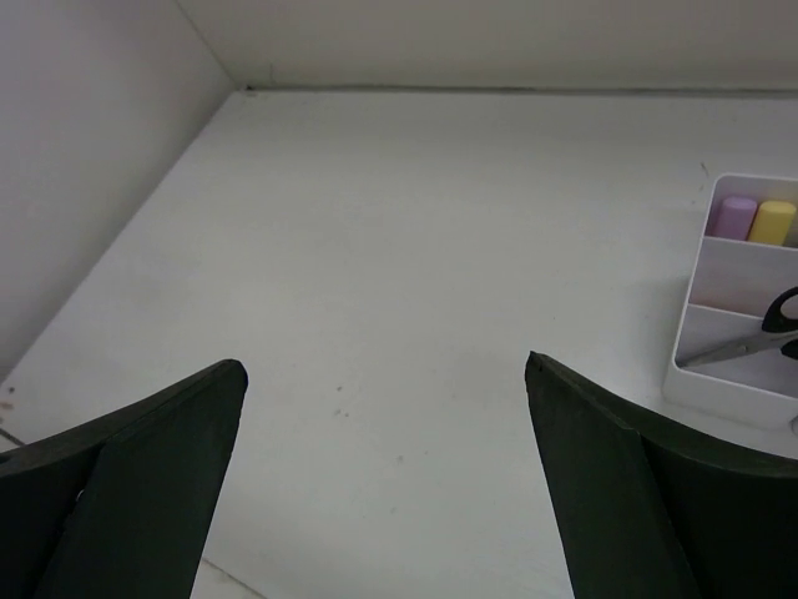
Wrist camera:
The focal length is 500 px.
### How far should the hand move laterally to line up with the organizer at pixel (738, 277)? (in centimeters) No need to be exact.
28 right

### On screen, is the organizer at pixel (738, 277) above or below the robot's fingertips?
Above.

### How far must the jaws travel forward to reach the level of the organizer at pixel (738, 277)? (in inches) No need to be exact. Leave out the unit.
8

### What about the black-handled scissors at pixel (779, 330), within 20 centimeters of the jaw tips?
No.

